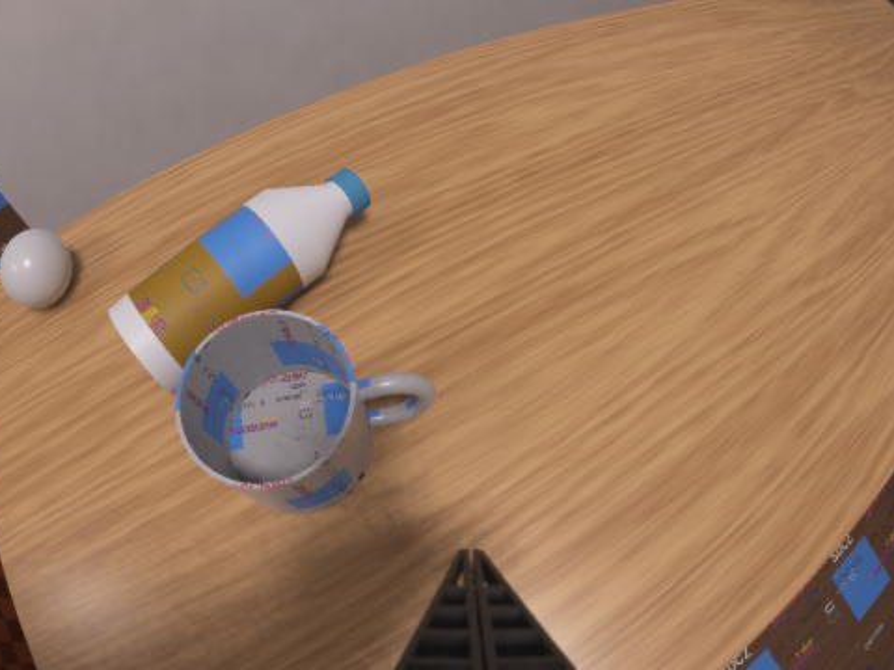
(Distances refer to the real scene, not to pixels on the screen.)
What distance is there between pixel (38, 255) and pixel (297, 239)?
190 mm.
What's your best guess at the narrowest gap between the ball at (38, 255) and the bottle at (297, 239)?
75 mm.
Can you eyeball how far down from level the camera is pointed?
63 deg.
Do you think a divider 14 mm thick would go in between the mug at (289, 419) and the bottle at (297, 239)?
Yep.
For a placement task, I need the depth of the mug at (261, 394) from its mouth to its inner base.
68 mm.
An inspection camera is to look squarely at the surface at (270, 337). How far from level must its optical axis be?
0 deg.
